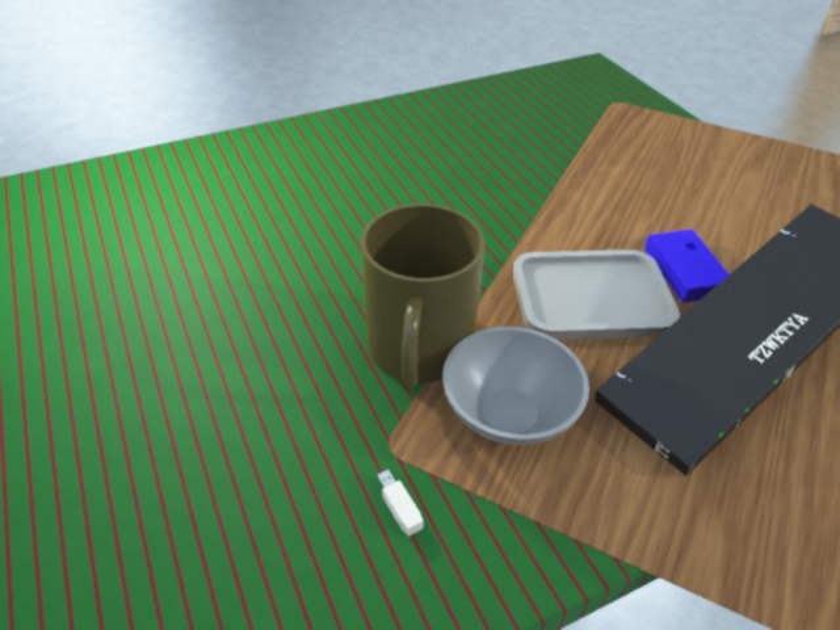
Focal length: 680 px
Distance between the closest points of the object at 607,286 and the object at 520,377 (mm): 38 mm
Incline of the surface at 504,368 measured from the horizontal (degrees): 44 degrees
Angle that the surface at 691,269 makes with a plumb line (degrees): 90 degrees
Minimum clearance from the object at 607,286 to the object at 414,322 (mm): 45 mm
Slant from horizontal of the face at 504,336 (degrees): 71 degrees
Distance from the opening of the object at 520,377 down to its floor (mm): 35 mm
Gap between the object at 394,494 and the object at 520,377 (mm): 57 mm
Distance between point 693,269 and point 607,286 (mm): 75 mm
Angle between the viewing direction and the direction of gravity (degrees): 45 degrees
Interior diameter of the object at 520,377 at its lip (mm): 93 mm
